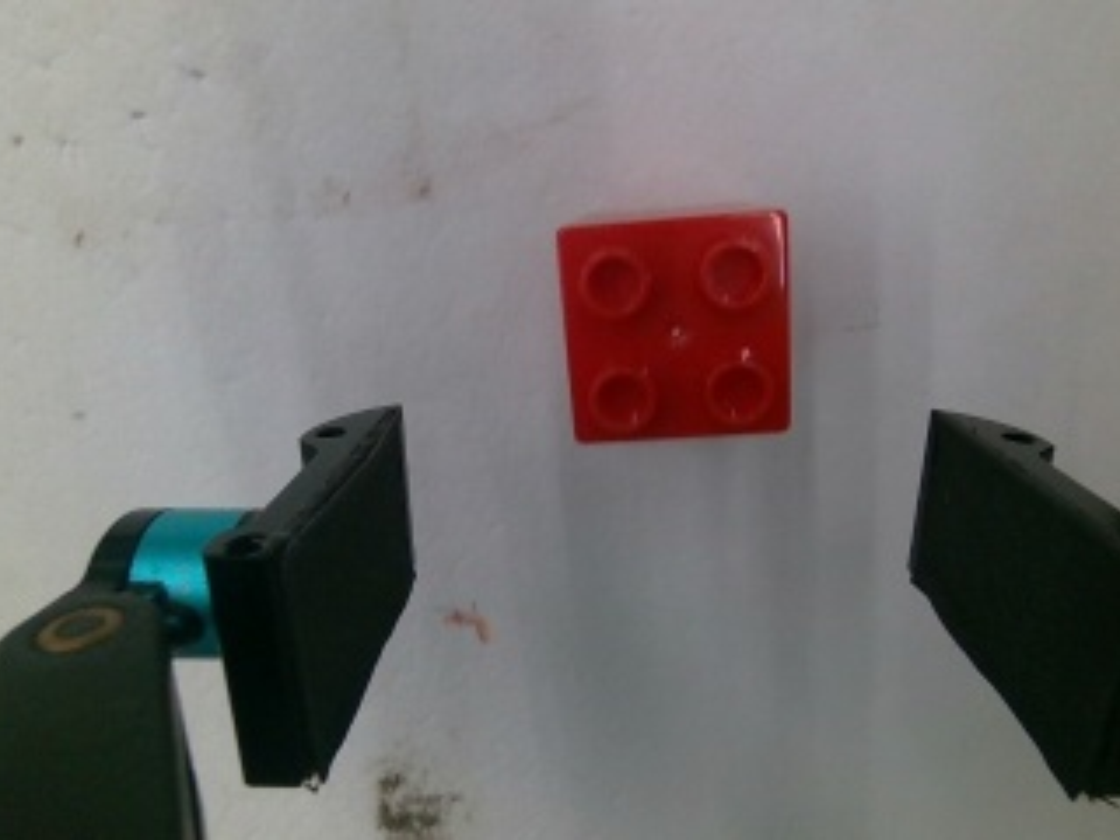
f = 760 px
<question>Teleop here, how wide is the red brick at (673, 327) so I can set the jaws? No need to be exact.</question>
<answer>0.03 metres</answer>
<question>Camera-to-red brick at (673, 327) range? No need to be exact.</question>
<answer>0.11 metres</answer>
